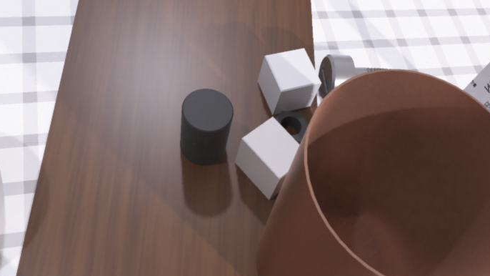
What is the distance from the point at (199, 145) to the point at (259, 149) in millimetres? 41
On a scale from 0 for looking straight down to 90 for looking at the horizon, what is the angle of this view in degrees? 31
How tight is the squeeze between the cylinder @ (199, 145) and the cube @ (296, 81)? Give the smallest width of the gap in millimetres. 46
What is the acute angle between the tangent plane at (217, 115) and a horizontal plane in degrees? 0
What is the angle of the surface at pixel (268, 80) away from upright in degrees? 0
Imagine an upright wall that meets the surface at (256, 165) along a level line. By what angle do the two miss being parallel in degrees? 0
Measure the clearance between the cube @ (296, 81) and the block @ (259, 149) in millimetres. 26
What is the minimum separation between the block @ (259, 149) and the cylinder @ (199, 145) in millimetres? 10
